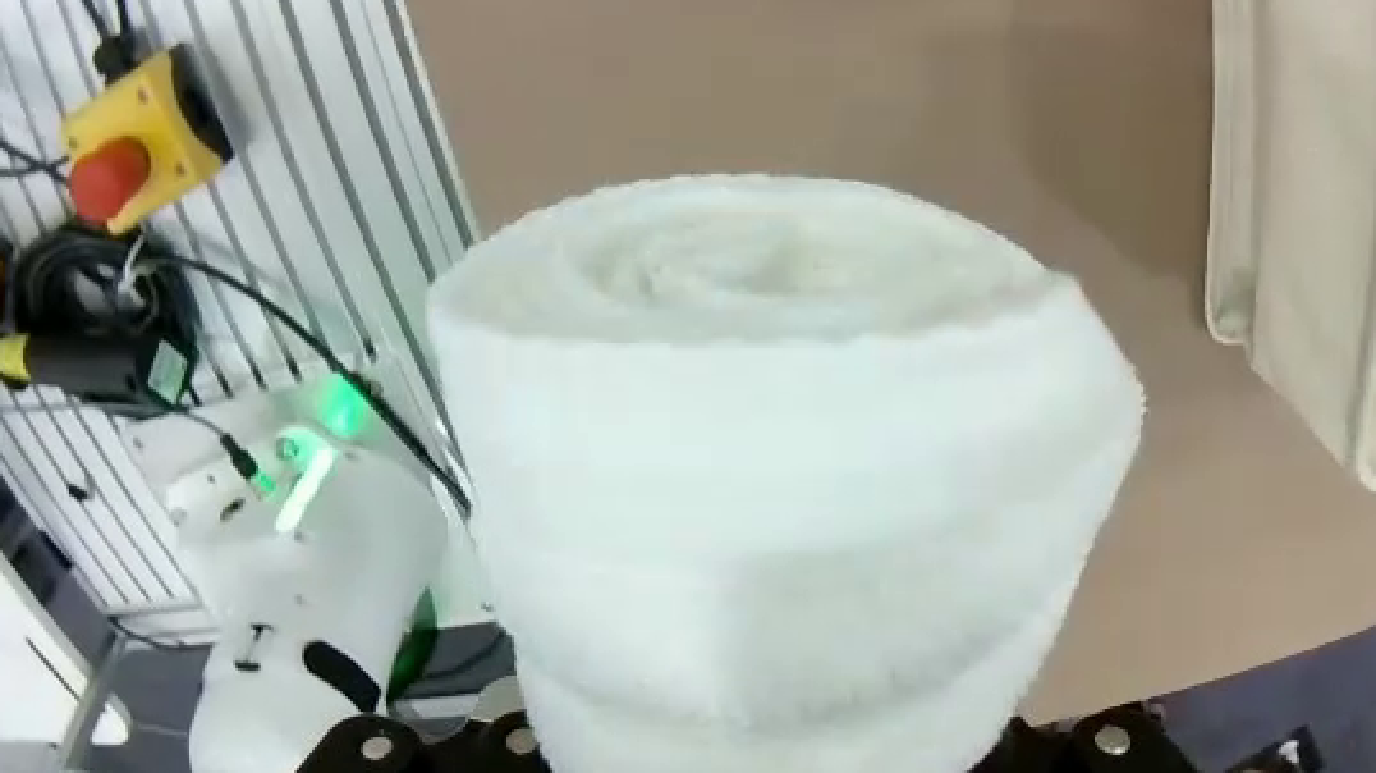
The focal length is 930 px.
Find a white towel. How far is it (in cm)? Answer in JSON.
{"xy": [799, 441], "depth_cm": 6.8}
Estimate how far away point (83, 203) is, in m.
0.37
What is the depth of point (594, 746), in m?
0.09
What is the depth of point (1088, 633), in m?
0.52
